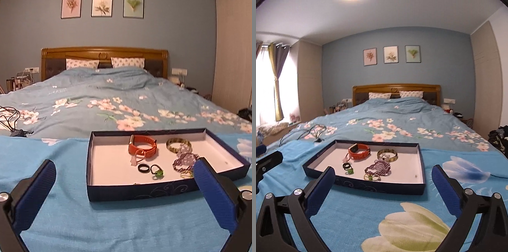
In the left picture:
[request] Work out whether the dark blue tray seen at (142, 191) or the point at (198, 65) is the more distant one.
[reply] The point at (198, 65) is deeper.
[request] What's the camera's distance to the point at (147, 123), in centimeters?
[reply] Estimated at 69.6 centimeters.
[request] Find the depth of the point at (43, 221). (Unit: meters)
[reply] Estimated at 0.180 meters.
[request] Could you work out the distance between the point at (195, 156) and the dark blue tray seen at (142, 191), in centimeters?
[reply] Best guess: 15.2 centimeters.
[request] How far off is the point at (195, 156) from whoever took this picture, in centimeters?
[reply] The camera is 32.7 centimeters from the point at (195, 156).
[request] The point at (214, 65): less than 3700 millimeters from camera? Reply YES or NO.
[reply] YES
